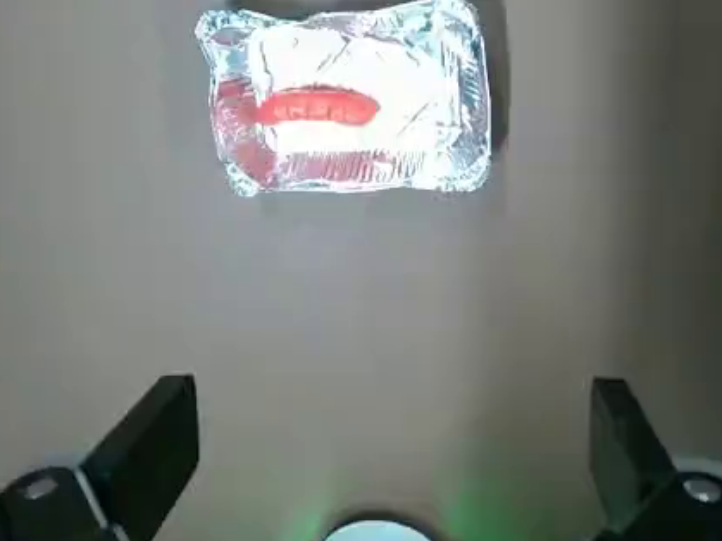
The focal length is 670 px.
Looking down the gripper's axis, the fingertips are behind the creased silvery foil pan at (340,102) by 410 millimetres.
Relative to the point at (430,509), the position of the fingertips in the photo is higher.
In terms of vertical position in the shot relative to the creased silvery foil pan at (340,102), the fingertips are further down.
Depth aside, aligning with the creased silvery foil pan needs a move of 76 millimetres left and 57 millimetres up.
